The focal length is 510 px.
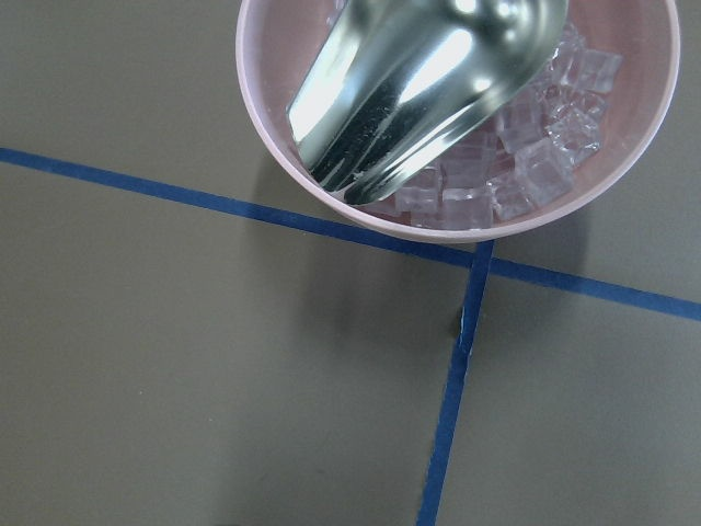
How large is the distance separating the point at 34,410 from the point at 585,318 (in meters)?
0.334

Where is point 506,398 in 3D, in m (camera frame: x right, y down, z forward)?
(0.088, 0.078, 0.288)

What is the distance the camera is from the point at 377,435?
0.289 metres

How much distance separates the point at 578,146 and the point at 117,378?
0.294 meters

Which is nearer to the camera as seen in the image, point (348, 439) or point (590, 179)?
point (590, 179)

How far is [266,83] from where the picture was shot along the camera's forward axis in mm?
259

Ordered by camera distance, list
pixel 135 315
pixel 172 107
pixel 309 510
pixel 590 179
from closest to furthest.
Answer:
pixel 590 179
pixel 309 510
pixel 135 315
pixel 172 107

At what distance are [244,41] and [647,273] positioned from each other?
10.12 inches

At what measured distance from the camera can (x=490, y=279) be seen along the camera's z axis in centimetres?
30.2

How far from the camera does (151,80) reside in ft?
1.144

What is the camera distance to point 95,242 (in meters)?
0.327

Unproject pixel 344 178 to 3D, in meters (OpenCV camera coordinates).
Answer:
(-0.004, -0.043, 0.259)

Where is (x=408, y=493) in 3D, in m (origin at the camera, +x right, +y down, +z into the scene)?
(0.031, 0.129, 0.282)

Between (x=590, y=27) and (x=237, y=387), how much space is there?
0.284 meters

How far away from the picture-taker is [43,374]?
31.2cm

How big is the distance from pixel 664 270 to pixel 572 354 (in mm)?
75

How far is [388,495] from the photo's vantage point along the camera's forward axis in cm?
28.2

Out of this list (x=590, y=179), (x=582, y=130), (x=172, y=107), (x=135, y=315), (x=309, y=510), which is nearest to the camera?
(x=590, y=179)

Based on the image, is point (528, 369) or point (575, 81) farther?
point (528, 369)

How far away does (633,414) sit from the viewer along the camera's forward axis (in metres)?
0.281

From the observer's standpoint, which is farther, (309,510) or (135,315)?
(135,315)

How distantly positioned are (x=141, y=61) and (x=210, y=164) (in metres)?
0.095

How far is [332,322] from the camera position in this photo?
305mm
